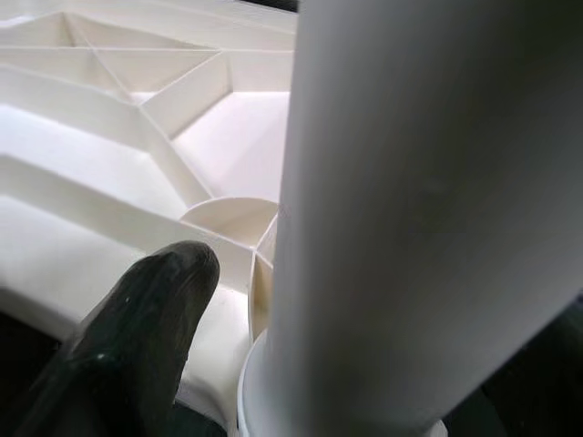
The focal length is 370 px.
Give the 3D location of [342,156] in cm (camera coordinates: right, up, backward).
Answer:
(0.7, 0.8, -4.9)

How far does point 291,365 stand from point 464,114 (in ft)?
0.170

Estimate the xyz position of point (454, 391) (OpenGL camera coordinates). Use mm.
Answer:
(28, -30, -62)

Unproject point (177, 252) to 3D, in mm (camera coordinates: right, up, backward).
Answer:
(-24, -8, -78)

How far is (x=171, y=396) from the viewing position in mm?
65

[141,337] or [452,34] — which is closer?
[452,34]

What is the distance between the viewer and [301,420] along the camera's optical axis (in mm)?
70

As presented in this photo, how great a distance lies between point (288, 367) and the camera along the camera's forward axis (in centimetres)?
6.9

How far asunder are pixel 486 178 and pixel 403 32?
0.019 m

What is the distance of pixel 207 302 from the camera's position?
3.20 inches

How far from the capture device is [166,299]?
0.065m

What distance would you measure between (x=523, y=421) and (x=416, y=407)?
18mm

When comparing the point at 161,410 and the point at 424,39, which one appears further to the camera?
the point at 161,410

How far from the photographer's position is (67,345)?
5.6 cm

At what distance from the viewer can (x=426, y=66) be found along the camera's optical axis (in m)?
0.038

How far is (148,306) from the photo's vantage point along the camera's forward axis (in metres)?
0.062

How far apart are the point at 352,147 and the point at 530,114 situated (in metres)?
0.019

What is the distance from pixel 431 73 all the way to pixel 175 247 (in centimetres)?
6.4

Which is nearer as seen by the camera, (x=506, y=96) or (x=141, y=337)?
(x=506, y=96)

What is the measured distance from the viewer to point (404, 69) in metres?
0.041
